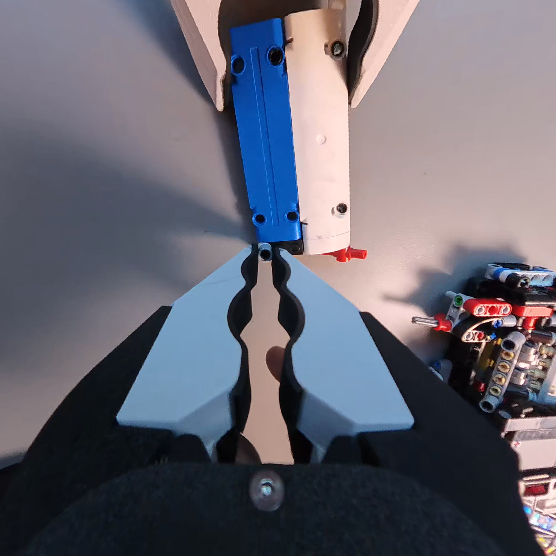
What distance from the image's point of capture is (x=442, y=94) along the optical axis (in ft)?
0.51

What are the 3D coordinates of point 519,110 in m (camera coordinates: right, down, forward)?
(0.127, -0.089, 0.165)

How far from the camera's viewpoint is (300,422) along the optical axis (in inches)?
2.93

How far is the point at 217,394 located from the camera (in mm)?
68

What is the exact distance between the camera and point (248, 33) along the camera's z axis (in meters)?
0.12

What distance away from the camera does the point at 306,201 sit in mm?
142

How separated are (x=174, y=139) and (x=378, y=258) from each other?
0.13 metres

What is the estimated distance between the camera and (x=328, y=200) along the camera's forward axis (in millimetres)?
143

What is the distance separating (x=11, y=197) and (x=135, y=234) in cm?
5.5

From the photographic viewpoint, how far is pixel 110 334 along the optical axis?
0.16m

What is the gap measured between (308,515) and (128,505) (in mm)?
28

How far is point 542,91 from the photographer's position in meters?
0.16

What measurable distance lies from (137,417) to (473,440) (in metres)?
0.07

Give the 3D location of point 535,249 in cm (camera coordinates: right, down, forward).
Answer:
(16.1, -1.8, 19.5)

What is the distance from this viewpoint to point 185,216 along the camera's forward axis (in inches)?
5.96

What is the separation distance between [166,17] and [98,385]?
5.70 inches

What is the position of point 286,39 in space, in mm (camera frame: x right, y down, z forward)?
(3, -93, 118)
